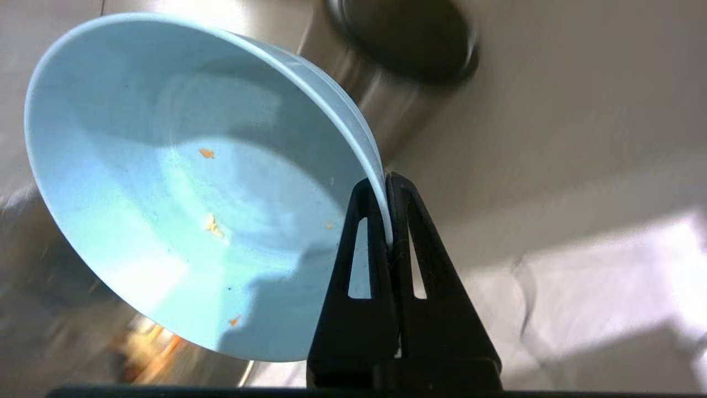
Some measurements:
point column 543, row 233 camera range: 38.5 centimetres
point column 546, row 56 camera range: 37.2 centimetres
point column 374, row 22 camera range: 43.3 centimetres
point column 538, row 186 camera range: 38.6 centimetres
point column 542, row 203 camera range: 38.2 centimetres
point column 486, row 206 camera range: 45.7 centimetres
